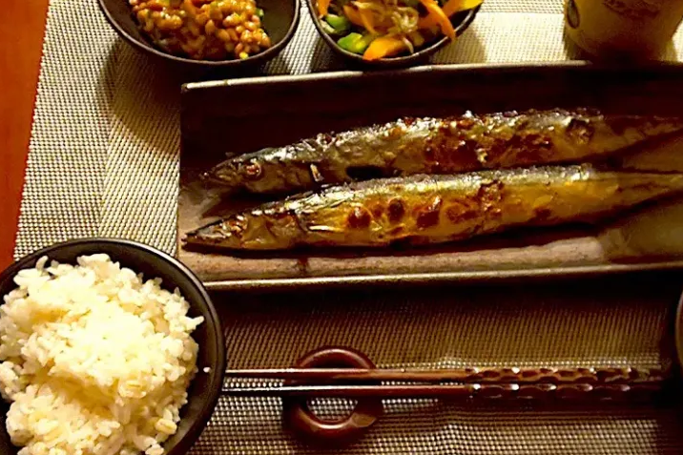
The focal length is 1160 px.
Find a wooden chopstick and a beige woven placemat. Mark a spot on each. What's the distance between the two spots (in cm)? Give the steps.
Wooden chopstick: pixel (444, 382), depth ≈ 59.0 cm
Beige woven placemat: pixel (422, 329), depth ≈ 62.8 cm
Difference in the image plane ≈ 2.5 cm
Depth difference = 62.8 − 59.0 = 3.8 cm
Straight-line distance = √(difference in the image plane² + depth difference²) = √(2.5² + 3.8²) = 4.5 cm
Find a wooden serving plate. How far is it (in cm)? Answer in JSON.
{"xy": [488, 91], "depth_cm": 66.3}
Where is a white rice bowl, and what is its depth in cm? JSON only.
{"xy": [91, 364], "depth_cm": 51.9}
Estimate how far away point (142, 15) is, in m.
0.657
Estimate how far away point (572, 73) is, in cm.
66.4
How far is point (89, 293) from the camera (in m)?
0.540
